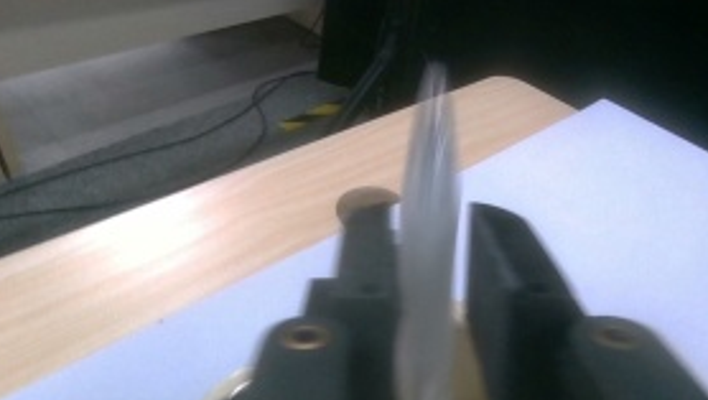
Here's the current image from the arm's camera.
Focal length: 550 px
In terms of distance to the camera, which is greater: the surface at (390, 95) or the surface at (263, 57)? Return JSON. -> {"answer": "surface at (263, 57)"}
What is the distance between the camera and the surface at (174, 278) (m)? Return JSON. -> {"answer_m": 0.3}
Distance of the surface at (592, 70) from the lens (m)? Return JSON. -> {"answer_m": 0.9}
Camera-wise, the surface at (82, 327) or the surface at (235, 21), which is closer? Return JSON. -> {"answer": "surface at (82, 327)"}
If I drew a straight line from the surface at (82, 327) to the surface at (263, 57), how long would it be (m)? Return JSON. -> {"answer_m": 1.7}
Estimate the true distance between the surface at (171, 141) and the surface at (235, 21). (Unit: m) Return JSON. -> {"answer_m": 0.4}
What's the depth to the surface at (171, 141) (m)? Return JSON. -> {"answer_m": 1.5}
